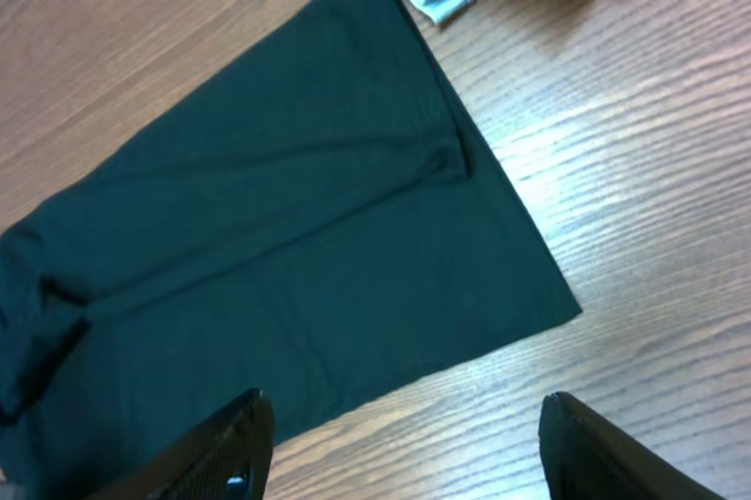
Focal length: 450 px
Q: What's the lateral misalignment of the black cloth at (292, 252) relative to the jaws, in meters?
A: Left 0.097 meters
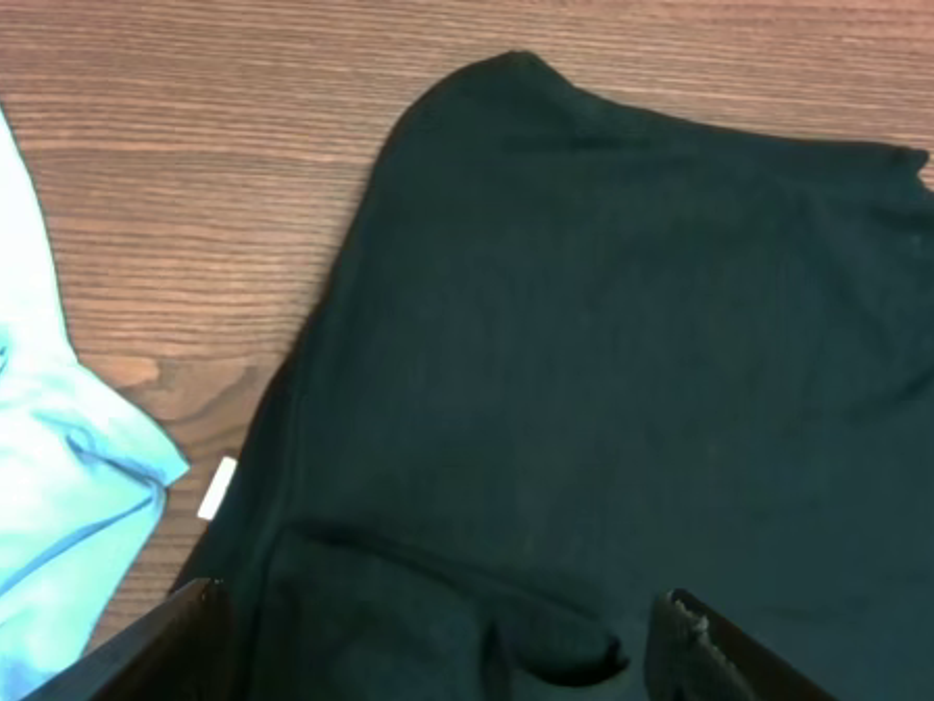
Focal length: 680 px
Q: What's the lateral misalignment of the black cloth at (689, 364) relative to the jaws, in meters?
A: Right 0.108 meters
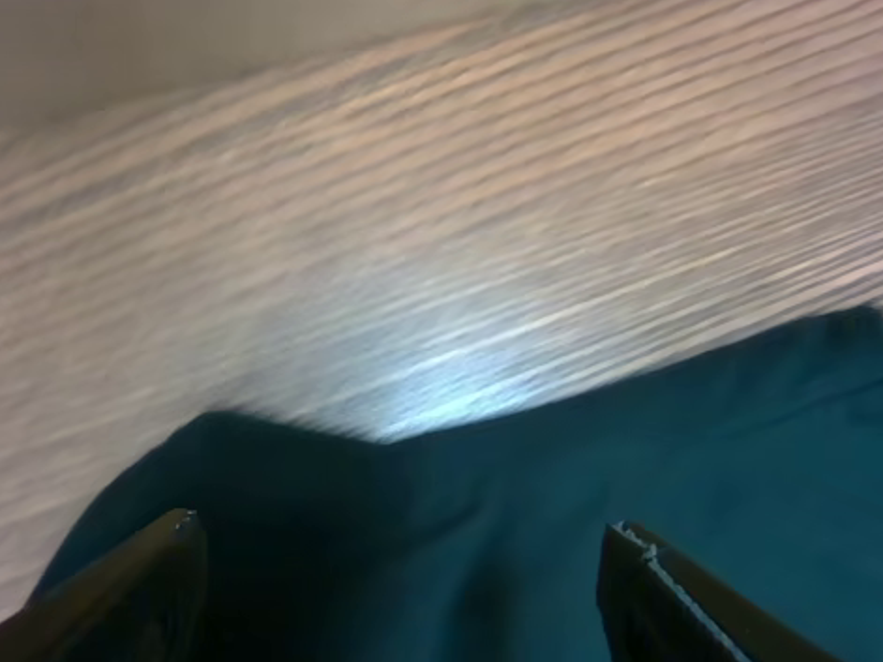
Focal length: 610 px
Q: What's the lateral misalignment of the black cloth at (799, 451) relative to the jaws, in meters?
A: Right 0.117 meters
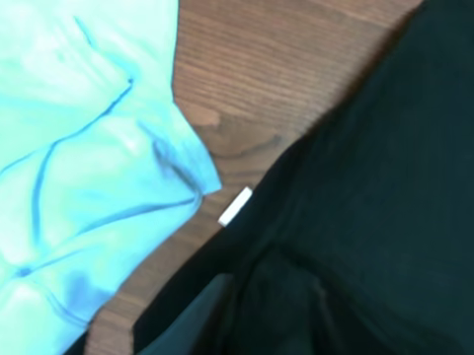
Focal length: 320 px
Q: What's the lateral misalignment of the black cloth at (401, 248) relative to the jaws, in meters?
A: Right 0.077 meters
